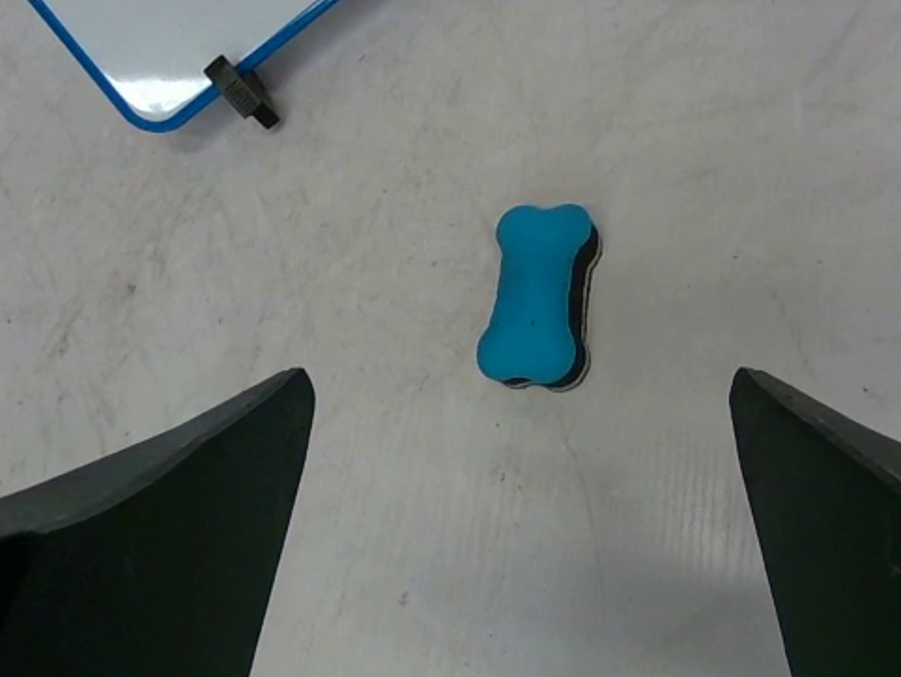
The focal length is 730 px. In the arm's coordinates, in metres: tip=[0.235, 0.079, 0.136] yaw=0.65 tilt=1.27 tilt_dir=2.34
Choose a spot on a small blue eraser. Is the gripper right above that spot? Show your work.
Small blue eraser: pixel (533, 341)
Spot straight below the gripper: (642, 474)
Error right in the picture ≈ -0.034 m
Error up in the picture ≈ 0.047 m
Picture right, in the arm's axes = (cos(yaw), sin(yaw)) = (cos(0.65), sin(0.65)) = (0.796, 0.605)
Picture up, in the arm's axes = (-sin(yaw), cos(yaw)) = (-0.605, 0.796)
Move = error right × picture right + error up × picture up = -0.034 × (0.796, 0.605) + 0.047 × (-0.605, 0.796) = (-0.055, 0.017) m
Goal = tip + move = (0.235, 0.079) + (-0.055, 0.017) = (0.180, 0.096) m
Length of the move = √((-0.055)² + 0.017²) = 0.058 m
Lined up (within 0.02 m)? 0.058 ≥ 0.02, so no
